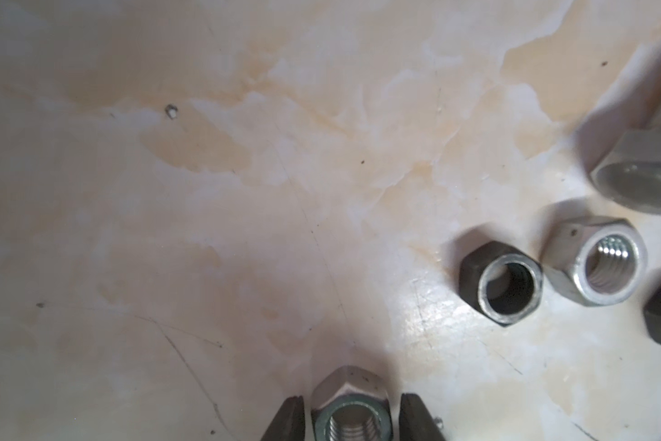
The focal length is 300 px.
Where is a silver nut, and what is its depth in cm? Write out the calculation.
Location: (612, 244)
Opposite edges: (594, 216), (594, 305)
Apparent span = 305 - 216 = 89 px
Real span ≈ 2.5 cm
Depth = focal length × real span / apparent span = 300 × 2.5 / 89 = 8.4 cm
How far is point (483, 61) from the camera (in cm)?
9.0
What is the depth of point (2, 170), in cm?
8.4
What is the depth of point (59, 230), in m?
0.087
